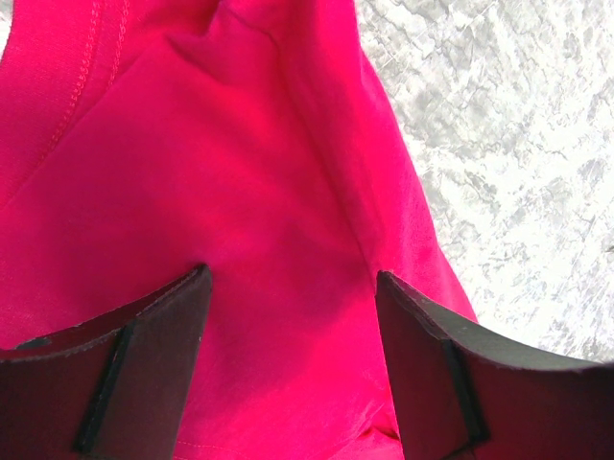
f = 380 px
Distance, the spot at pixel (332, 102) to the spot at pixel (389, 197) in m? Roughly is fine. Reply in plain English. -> 0.05 metres
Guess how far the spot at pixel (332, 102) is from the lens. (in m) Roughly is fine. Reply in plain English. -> The depth is 0.14 metres.
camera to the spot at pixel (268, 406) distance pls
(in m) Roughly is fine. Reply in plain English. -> That's 0.17 metres.
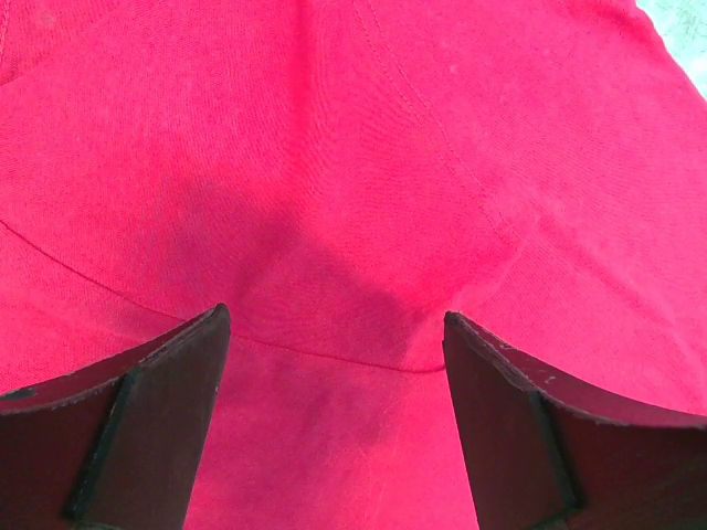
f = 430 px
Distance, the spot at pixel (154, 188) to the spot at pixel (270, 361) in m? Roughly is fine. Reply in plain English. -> 0.08 metres
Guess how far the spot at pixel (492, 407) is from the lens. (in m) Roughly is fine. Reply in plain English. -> The depth is 0.10 metres.
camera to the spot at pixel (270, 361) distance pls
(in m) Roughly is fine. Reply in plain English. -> That's 0.19 metres.
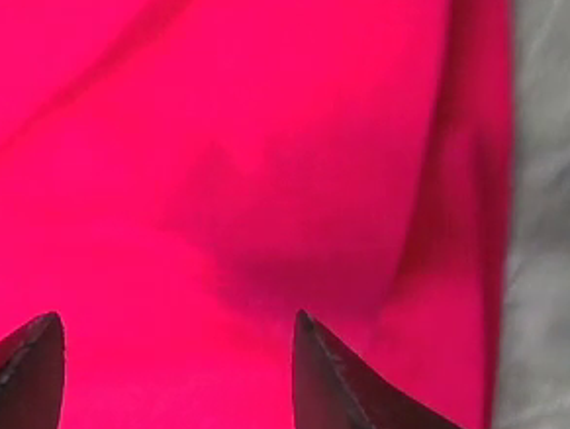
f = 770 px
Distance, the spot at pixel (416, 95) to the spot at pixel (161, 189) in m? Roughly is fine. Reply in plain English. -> 0.07 metres
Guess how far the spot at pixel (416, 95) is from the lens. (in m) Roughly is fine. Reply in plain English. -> The depth is 0.19 metres.
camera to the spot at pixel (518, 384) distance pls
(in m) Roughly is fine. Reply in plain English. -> That's 0.22 metres.
